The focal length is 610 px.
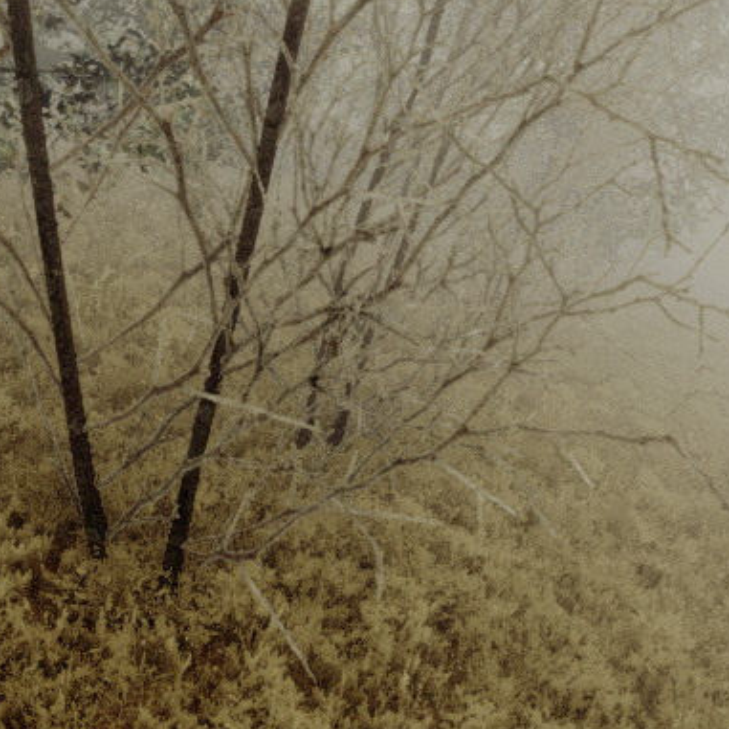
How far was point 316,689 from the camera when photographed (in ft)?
15.1

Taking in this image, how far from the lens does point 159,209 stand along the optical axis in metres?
14.5

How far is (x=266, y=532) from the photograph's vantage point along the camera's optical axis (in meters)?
5.72

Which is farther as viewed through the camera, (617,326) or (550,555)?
(617,326)

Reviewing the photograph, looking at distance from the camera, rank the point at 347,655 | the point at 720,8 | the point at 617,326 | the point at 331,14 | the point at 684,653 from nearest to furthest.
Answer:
the point at 331,14 → the point at 347,655 → the point at 684,653 → the point at 720,8 → the point at 617,326

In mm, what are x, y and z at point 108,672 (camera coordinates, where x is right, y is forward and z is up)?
(-1591, 3929, -1907)

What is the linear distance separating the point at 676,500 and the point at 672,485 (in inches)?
31.7

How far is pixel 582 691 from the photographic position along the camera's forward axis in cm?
491

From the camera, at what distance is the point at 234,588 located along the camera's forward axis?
492 cm

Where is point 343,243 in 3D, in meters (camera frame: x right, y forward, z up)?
(-0.12, 3.51, 0.70)

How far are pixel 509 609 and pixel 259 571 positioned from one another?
7.60 ft

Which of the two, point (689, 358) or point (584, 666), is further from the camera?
point (689, 358)

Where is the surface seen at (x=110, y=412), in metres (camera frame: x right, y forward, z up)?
(-2.82, 6.87, -0.52)

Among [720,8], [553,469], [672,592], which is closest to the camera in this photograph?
[672,592]

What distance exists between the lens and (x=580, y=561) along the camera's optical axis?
6366mm

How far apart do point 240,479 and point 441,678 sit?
2466mm

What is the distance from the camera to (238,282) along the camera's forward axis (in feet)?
11.5

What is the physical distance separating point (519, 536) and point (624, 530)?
123 cm

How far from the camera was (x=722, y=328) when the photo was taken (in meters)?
21.9

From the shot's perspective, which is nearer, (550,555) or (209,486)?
(209,486)

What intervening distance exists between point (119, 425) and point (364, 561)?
292 centimetres

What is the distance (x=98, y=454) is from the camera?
658cm
